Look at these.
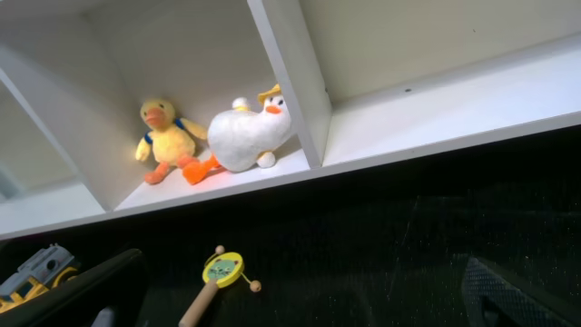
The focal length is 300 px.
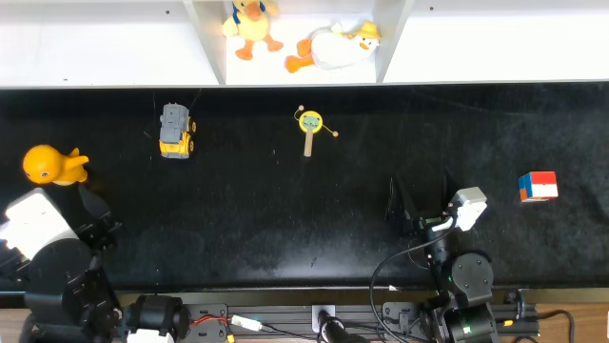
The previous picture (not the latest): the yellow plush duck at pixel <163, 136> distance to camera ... 46.0 cm.
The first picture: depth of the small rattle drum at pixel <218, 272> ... 35.3 cm.
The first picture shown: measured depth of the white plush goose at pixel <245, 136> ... 34.4 cm.
